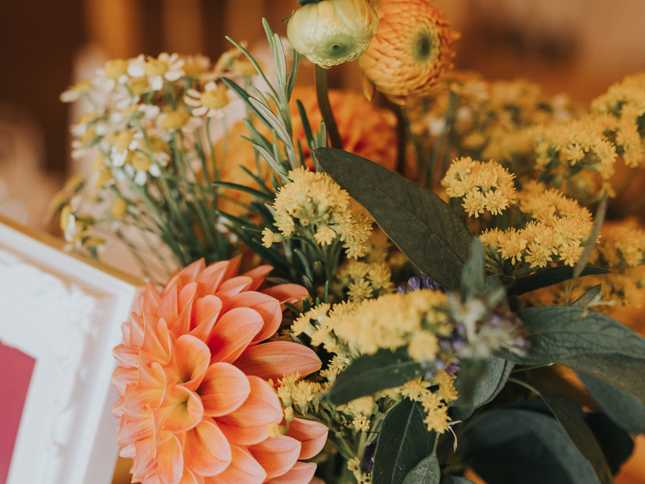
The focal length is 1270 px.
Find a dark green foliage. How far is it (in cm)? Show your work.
Position in the image: (405, 214)
Opposite edges: (322, 149), (463, 265)
Apparent span = sqrt((463 - 322)**2 + (265 - 149)**2) = 183 px
Actual span ~ 5.2 cm
Depth = focal length * actual span / apparent span = 1270 * 5.2 / 183 = 36.1 cm
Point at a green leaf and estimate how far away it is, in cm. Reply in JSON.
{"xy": [595, 466], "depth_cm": 36.9}
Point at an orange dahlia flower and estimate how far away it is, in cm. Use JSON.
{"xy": [214, 400], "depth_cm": 36.2}
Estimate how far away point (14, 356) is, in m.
0.44
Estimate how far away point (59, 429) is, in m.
0.42
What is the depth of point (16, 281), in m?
0.44
